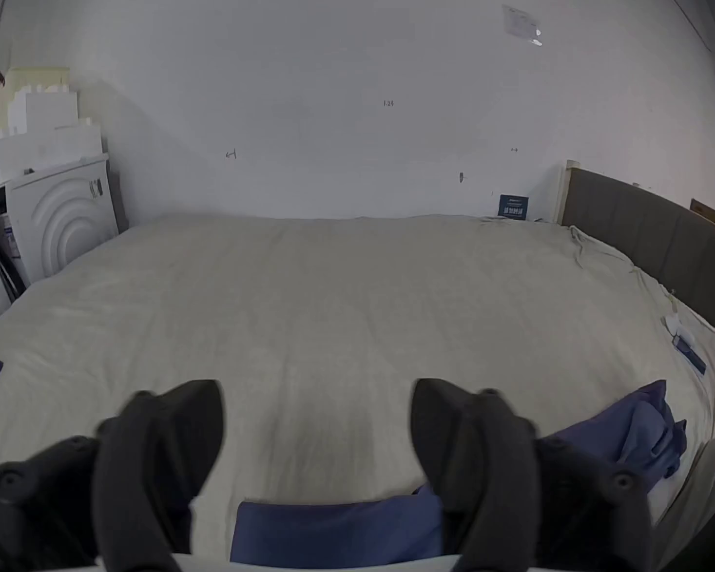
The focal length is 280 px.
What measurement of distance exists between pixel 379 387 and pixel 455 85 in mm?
1154

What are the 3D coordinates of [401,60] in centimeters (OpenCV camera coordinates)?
(20.8, -86.9, 83.8)

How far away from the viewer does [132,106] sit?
0.770 meters

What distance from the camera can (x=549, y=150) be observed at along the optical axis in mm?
1059

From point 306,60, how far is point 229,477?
121.8 centimetres

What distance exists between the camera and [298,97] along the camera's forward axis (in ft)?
2.891

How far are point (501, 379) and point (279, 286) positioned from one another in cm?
46.0

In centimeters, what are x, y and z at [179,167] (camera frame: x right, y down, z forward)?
(-77.1, -51.3, 95.7)

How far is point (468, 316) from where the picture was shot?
0.520 m

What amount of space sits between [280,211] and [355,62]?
694mm

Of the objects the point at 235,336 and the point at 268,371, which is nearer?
the point at 268,371

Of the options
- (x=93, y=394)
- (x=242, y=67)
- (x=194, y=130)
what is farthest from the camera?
(x=194, y=130)

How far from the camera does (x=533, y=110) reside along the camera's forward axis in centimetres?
95.9

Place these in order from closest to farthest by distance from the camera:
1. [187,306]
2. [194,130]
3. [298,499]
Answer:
[298,499] < [187,306] < [194,130]

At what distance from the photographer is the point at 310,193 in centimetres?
108.3

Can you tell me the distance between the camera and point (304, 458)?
10.73 inches

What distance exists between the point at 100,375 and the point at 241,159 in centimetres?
96.8

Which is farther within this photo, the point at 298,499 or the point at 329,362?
the point at 329,362

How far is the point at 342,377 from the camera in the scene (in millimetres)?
383

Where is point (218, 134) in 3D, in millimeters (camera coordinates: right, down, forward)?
(-556, -620, 913)

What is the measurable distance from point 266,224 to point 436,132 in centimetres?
78.3

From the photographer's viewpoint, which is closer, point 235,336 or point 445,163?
point 235,336

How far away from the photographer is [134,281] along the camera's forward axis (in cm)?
52.2
